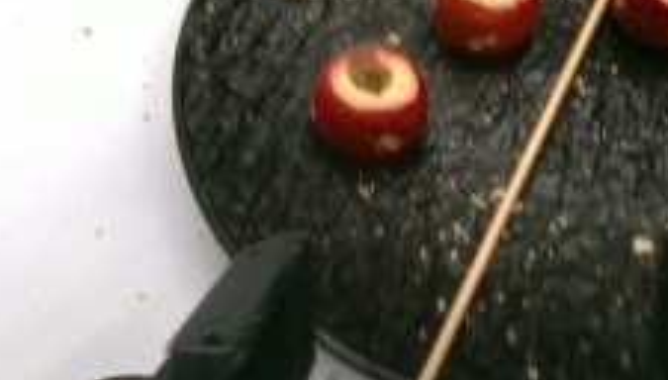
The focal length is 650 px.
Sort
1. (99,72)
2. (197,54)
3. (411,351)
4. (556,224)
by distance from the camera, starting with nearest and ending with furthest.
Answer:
(411,351) < (556,224) < (197,54) < (99,72)

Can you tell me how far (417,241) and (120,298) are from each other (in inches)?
3.02

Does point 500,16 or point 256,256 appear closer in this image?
point 256,256

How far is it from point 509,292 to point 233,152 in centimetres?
7.6

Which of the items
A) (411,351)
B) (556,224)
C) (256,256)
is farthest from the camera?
(556,224)

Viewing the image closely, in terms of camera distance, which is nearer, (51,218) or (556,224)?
(556,224)

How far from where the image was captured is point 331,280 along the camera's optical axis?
0.144 meters

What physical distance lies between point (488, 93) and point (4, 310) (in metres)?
0.139

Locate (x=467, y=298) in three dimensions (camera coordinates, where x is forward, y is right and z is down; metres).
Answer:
(0.134, 0.029, 0.023)

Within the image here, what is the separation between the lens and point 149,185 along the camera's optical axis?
0.186 m

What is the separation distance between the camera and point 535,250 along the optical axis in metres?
0.151

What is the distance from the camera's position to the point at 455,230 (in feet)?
0.510

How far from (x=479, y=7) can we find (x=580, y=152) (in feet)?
0.155

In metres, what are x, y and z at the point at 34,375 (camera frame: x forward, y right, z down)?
(0.161, -0.071, 0.045)

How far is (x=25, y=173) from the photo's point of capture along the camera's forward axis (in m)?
0.193

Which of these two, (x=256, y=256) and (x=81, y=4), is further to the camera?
(x=81, y=4)

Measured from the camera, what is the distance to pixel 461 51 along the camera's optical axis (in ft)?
0.619

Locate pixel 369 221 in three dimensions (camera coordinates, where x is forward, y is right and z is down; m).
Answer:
(0.157, 0.009, 0.008)

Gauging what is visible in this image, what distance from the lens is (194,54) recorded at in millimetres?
180

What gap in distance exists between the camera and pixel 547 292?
0.471 ft

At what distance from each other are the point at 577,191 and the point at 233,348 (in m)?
0.117

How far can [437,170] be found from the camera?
0.167 m

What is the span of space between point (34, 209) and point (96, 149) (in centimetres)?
2.3
